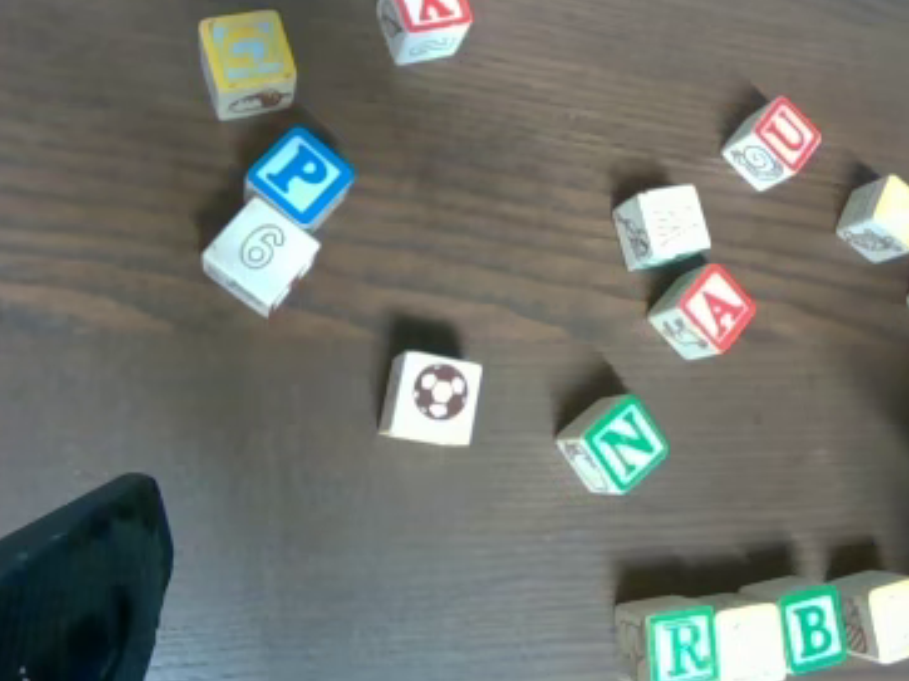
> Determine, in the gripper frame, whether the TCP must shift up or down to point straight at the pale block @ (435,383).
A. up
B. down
B
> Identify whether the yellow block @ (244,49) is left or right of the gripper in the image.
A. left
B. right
A
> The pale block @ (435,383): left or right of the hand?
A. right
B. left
B
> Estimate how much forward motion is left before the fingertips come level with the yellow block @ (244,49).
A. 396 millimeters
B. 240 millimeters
B
